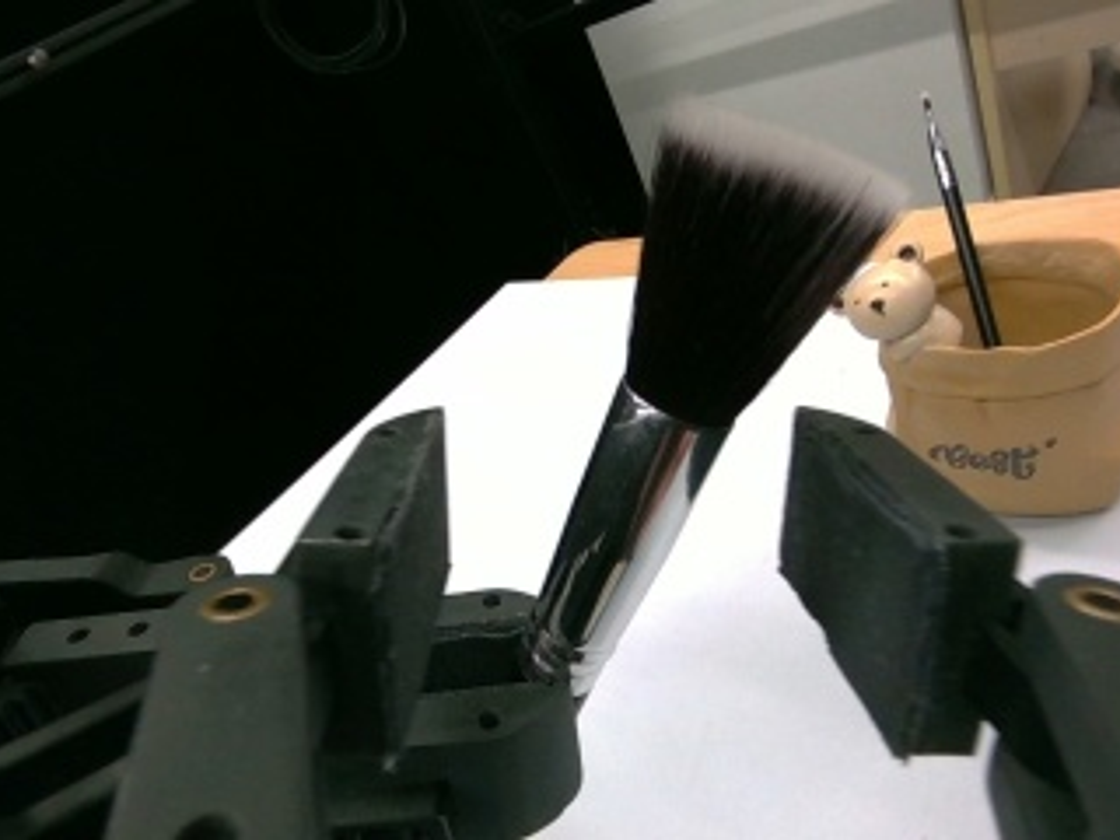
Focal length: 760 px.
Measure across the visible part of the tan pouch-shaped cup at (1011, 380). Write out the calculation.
Real size ≈ 9.6 cm
Edge pixels: (1011, 243), (1011, 512)
Size in pixels = 512 − 243 = 269 px
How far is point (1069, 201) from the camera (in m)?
0.437
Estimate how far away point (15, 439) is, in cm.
108.0
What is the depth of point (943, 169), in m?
0.275
